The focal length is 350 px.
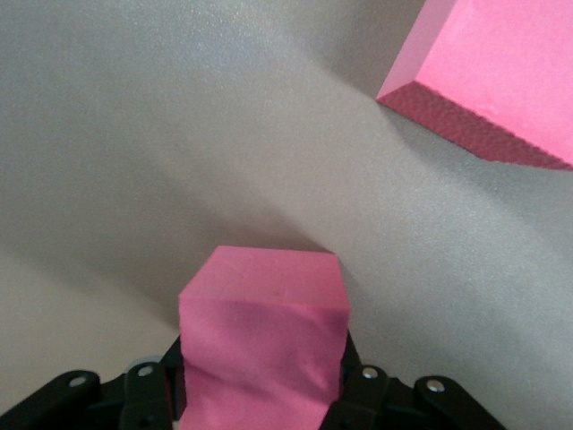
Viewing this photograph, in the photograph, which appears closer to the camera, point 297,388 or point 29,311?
point 297,388

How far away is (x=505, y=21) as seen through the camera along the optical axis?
94 millimetres

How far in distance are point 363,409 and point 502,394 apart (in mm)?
148

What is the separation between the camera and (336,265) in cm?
15.8

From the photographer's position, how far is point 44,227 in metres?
0.176

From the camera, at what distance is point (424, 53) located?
0.338 feet

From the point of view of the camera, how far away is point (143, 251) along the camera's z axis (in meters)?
0.177

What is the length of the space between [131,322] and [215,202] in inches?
3.25

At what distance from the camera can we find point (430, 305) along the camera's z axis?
17.9 cm

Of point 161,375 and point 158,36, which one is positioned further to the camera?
point 158,36

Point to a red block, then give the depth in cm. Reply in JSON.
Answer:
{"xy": [265, 346], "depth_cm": 12.0}

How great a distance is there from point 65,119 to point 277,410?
0.159 m

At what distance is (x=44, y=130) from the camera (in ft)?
0.540

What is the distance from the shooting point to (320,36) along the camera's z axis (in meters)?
0.151

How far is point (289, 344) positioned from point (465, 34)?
4.30 inches

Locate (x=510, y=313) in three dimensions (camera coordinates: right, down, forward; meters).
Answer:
(0.115, 0.049, 0.179)

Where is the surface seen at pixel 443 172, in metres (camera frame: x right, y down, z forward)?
(0.072, -0.022, 0.162)

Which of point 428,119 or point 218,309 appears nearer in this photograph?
point 218,309
